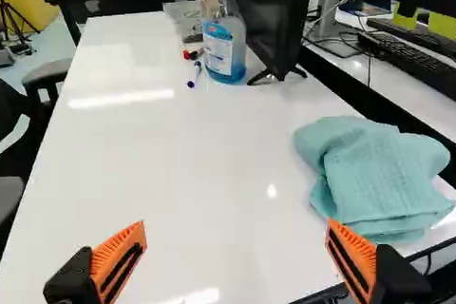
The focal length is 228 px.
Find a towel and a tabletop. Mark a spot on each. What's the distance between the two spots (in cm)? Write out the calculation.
Towel: at (380, 173), depth ≈ 28.6 cm
Tabletop: at (176, 155), depth ≈ 37.5 cm
Difference across the image ≈ 28.1 cm
Depth difference = 37.5 − 28.6 = 8.9 cm
Total distance = √(difference across the image² + depth difference²) = √(28.1² + 8.9²) = 29.5 cm
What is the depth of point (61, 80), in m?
0.725
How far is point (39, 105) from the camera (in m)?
0.739
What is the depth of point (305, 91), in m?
0.523
